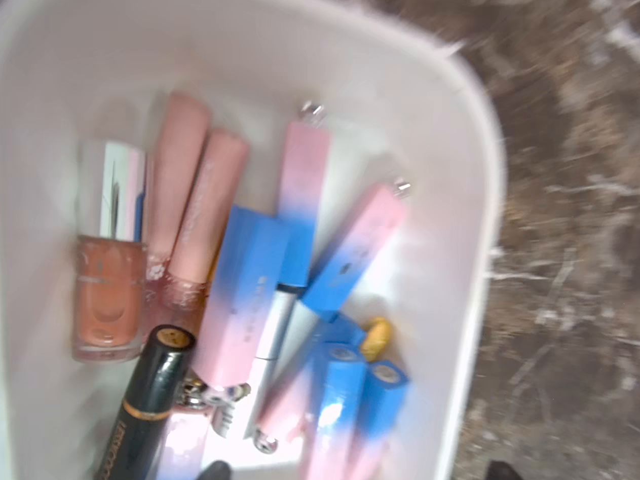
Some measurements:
**What three-part shift, in the hand's frame, reaches the storage box seen at column 481, row 204?
A) left 50 mm, then down 53 mm, then forward 76 mm
B) right 50 mm, then down 53 mm, then forward 76 mm
C) left 50 mm, then up 53 mm, then forward 76 mm
D) right 50 mm, then up 53 mm, then forward 76 mm**
D

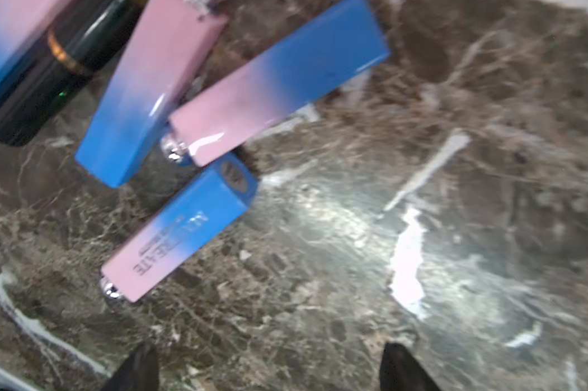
**What three-part shift, in the hand's frame, reaches the black lipstick tube seen at column 66, row 59?
A) right 67 mm, then down 57 mm, then forward 61 mm
B) left 67 mm, then down 57 mm, then forward 61 mm
C) left 67 mm, then up 57 mm, then forward 61 mm
D) right 67 mm, then up 57 mm, then forward 61 mm**
C

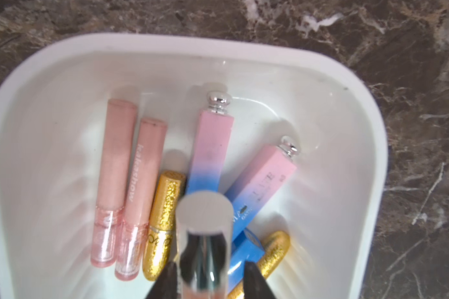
**What three-part shift, in the hand's frame, reaches the storage box seen at column 8, row 158?
A) left 77 mm, then up 49 mm, then forward 10 mm
B) right 77 mm, then up 49 mm, then forward 10 mm
C) right 77 mm, then down 49 mm, then forward 10 mm
D) left 77 mm, then down 49 mm, then forward 10 mm**
A

